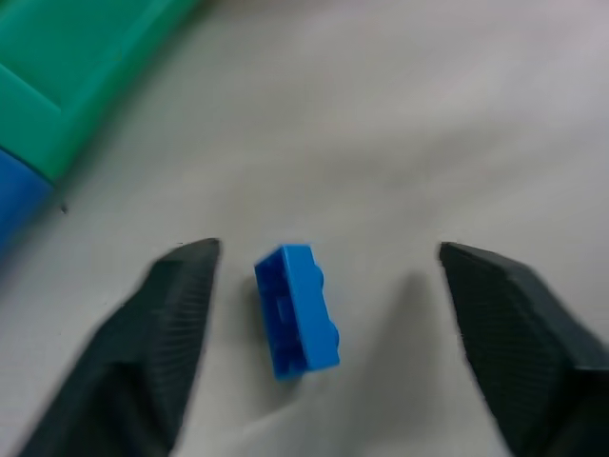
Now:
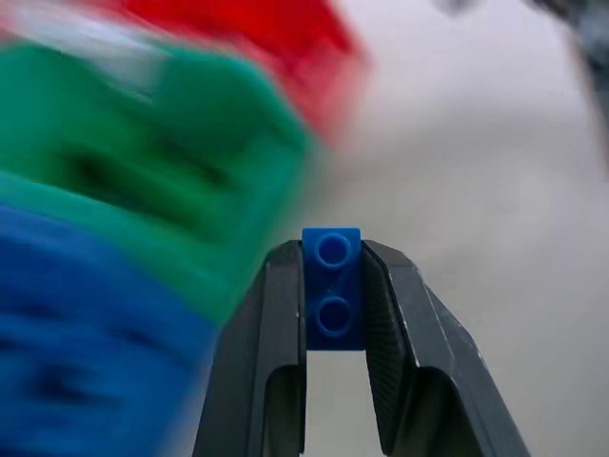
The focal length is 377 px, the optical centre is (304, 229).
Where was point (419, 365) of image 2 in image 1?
on the gripper
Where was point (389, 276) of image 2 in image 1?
on the gripper
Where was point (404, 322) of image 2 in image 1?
on the gripper
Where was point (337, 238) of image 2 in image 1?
moved
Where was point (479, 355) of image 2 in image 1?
on the gripper
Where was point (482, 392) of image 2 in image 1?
on the gripper
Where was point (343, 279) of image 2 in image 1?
moved
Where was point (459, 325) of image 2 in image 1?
on the gripper
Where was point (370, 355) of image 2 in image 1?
on the gripper
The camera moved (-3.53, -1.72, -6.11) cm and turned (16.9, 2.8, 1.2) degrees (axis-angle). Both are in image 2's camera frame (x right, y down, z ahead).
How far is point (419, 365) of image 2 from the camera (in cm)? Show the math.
Same point in image 1: it moves with the camera, so can't triangulate
Depth ≈ 5.8 cm
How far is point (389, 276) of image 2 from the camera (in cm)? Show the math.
Same point in image 1: it moves with the camera, so can't triangulate
Depth ≈ 7.4 cm
